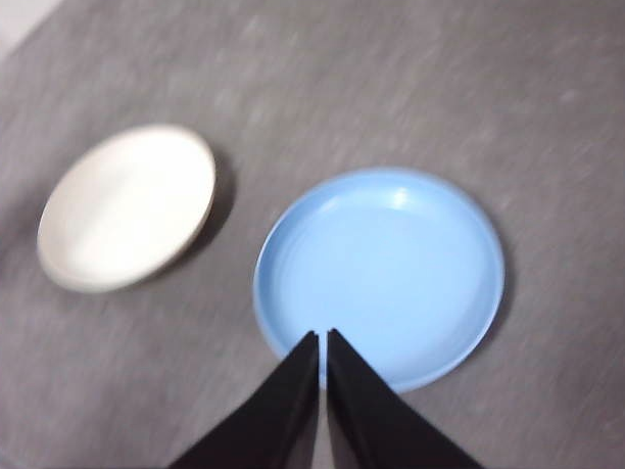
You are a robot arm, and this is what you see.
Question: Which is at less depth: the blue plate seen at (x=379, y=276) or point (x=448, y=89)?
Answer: blue plate seen at (x=379, y=276)

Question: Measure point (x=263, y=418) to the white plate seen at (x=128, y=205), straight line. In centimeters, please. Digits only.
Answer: 47.1

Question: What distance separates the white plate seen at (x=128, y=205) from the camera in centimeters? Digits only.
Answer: 50.5

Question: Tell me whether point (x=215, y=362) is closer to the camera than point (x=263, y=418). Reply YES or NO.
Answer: NO.

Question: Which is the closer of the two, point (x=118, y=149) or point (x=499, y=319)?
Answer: point (x=499, y=319)

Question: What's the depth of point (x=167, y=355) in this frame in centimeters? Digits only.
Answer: 40.9

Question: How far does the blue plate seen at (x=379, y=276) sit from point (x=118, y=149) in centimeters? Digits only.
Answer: 34.6

